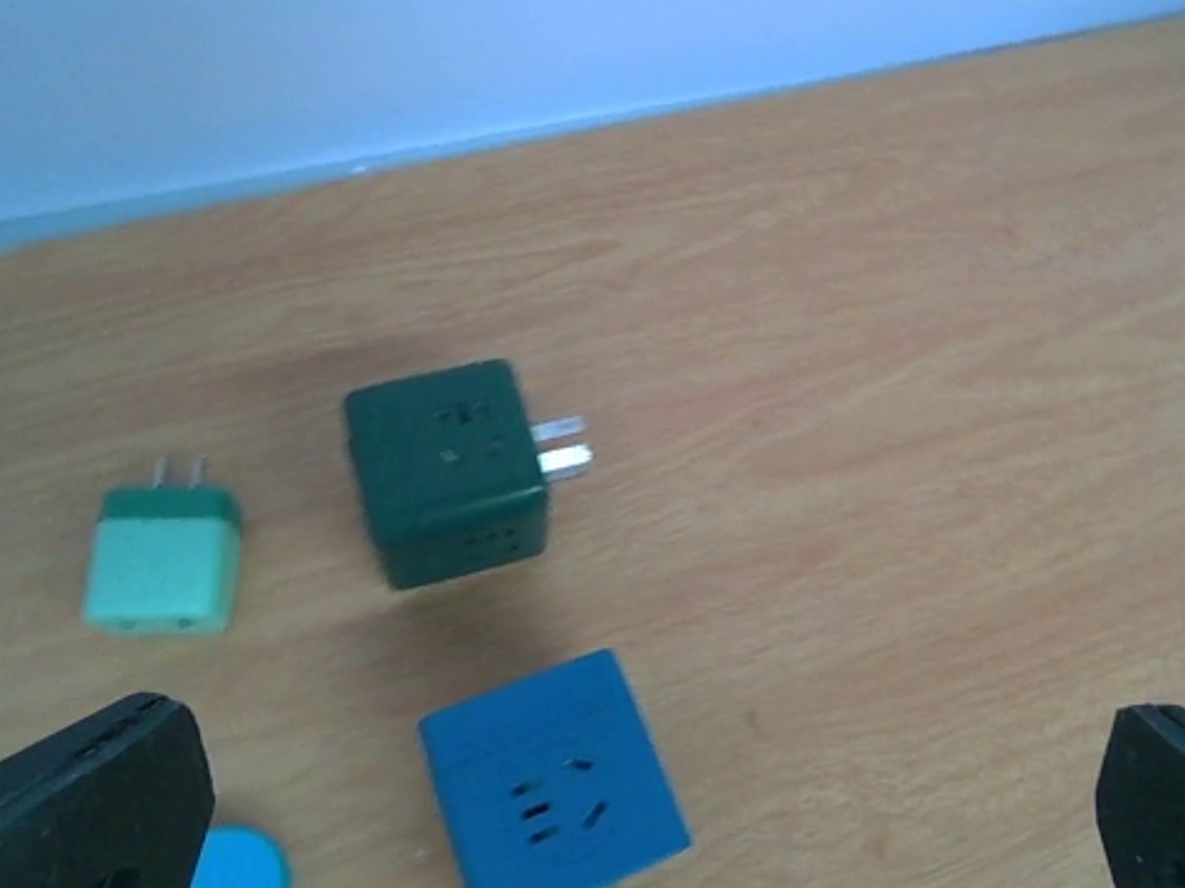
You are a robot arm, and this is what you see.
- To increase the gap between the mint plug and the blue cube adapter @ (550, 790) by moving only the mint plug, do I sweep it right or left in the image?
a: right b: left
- b
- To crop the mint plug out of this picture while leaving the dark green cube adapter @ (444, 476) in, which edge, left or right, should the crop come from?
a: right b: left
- b
